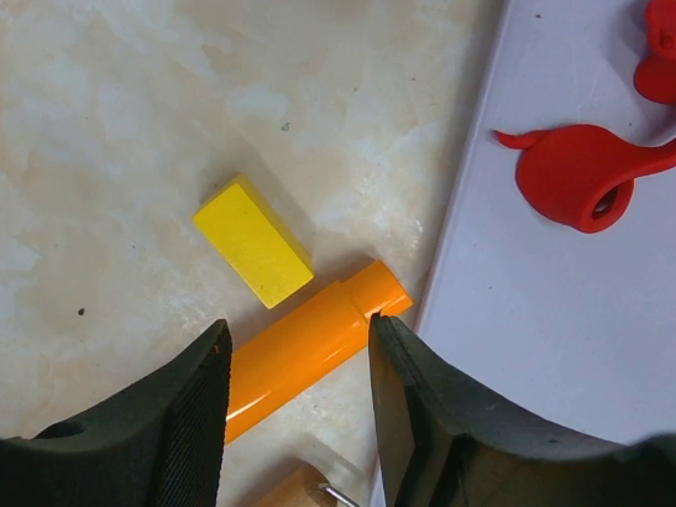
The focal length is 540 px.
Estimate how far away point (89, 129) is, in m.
0.224
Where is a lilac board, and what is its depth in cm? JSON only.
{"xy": [665, 323], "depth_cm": 25.5}
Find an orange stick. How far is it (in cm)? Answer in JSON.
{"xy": [313, 341], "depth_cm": 22.4}
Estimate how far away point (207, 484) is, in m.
0.110
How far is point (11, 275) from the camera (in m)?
0.242
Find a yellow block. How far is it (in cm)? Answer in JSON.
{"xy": [252, 240], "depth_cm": 21.4}
